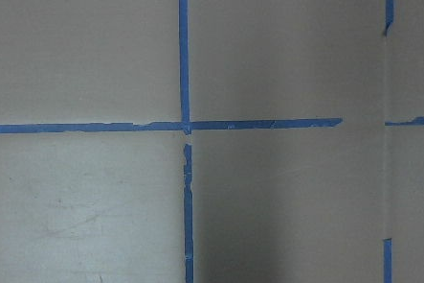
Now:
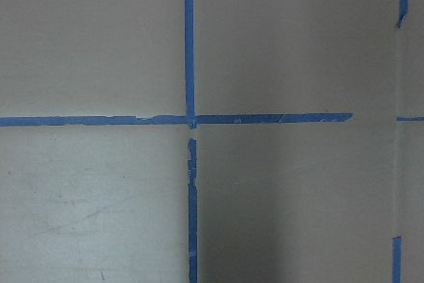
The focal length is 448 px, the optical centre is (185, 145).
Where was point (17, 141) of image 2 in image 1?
[18, 148]
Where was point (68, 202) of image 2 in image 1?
[67, 207]
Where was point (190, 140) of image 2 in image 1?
[186, 146]
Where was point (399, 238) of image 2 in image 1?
[389, 239]
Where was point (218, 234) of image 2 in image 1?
[214, 237]
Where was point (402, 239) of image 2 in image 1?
[392, 240]
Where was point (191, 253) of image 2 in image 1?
[188, 256]
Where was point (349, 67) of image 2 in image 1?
[339, 74]
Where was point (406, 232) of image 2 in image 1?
[396, 234]
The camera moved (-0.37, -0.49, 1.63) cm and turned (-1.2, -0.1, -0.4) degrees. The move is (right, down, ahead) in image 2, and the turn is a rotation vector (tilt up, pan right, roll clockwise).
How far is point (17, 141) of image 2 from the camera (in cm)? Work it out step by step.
Match in image 1: (18, 148)
Lens distortion: small
With the camera's turn undone = (18, 148) rotated by (1.2, 0.1, 0.4) degrees = (19, 137)
Parallax in y = 137 − 141 = -4 px, too small to triangulate
Estimated depth ≈ 50.2 cm
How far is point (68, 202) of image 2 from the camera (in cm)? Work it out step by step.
Match in image 1: (67, 207)
Lens distortion: small
With the camera's turn undone = (67, 207) rotated by (1.2, 0.1, 0.4) degrees = (68, 197)
Parallax in y = 197 − 202 = -5 px, too small to triangulate
Estimated depth ≈ 51.0 cm
